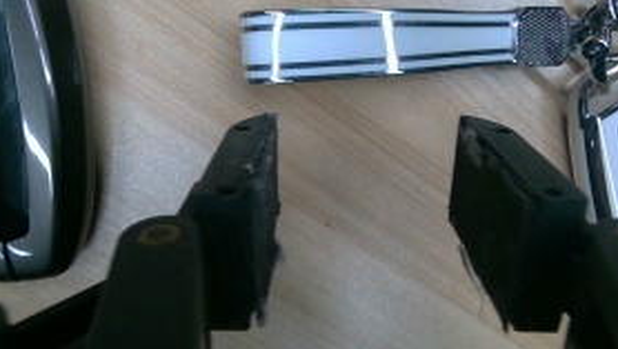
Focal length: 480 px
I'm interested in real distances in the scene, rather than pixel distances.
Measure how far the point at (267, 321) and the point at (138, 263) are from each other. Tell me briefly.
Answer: Approximately 0.089m.
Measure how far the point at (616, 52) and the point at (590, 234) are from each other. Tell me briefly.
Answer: Approximately 0.091m.
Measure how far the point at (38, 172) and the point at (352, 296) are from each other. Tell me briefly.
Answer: Approximately 0.092m.
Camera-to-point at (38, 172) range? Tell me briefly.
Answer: Close to 0.119m.
